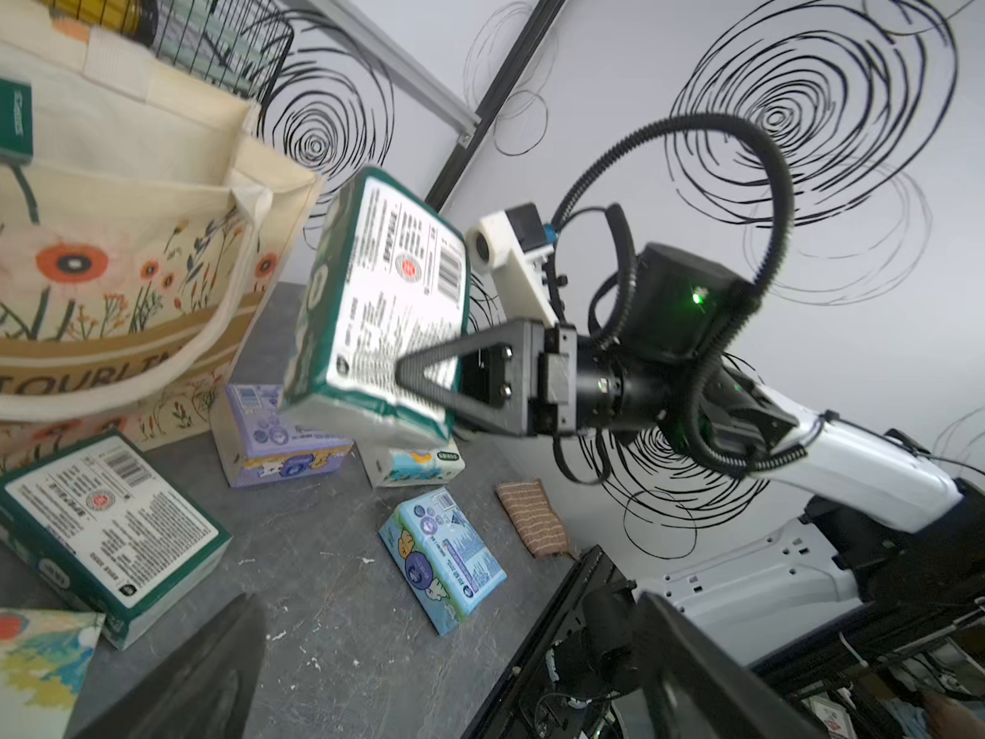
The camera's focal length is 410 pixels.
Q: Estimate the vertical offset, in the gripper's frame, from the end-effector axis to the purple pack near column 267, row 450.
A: 7 inches down.
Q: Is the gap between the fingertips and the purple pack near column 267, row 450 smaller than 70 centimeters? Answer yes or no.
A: Yes.
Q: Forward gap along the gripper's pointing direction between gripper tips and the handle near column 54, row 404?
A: Approx. 6 inches.
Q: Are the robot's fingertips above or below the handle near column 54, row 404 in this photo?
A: Below.
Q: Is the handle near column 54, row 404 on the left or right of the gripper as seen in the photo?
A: Left.
